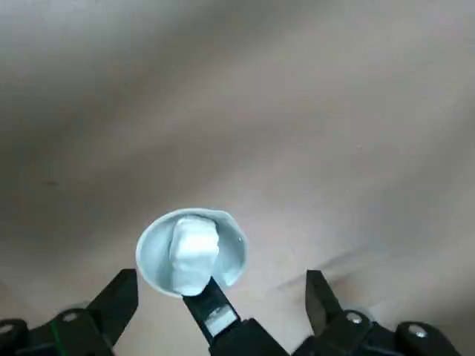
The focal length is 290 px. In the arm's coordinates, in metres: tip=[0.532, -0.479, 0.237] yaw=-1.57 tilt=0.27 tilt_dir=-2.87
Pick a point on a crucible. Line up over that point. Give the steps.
Crucible: pixel (152, 256)
Going straight down, the gripper lands at: (222, 217)
Error right in the image ~ -0.050 m
Error up in the image ~ -0.019 m
Image right, in the arm's axes = (cos(yaw), sin(yaw)) = (cos(-1.57), sin(-1.57)) = (0.001, -1.000)
Image up, in the arm's axes = (-sin(yaw), cos(yaw)) = (1.000, 0.001)
Move = error right * image right + error up * image up = -0.050 * (0.001, -1.000) + (-0.019) * (1.000, 0.001) = (-0.019, 0.050) m
Target = tip + move = (0.532, -0.479) + (-0.019, 0.050) = (0.513, -0.429) m
Length of the move = sqrt((-0.019)**2 + 0.050**2) = 0.053 m
Lined up before moving (within 0.02 m)? 0.053 >= 0.02, so no
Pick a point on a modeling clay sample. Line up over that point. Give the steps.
Modeling clay sample: pixel (194, 253)
Going straight down, the gripper lands at: (222, 217)
Error right in the image ~ -0.020 m
Error up in the image ~ -0.013 m
Image right, in the arm's axes = (cos(yaw), sin(yaw)) = (cos(-1.57), sin(-1.57)) = (0.001, -1.000)
Image up, in the arm's axes = (-sin(yaw), cos(yaw)) = (1.000, 0.001)
Move = error right * image right + error up * image up = -0.020 * (0.001, -1.000) + (-0.013) * (1.000, 0.001) = (-0.013, 0.020) m
Target = tip + move = (0.532, -0.479) + (-0.013, 0.020) = (0.519, -0.459) m
Length of the move = sqrt((-0.013)**2 + 0.020**2) = 0.024 m
Lined up before moving (within 0.02 m)? 0.024 >= 0.02, so no
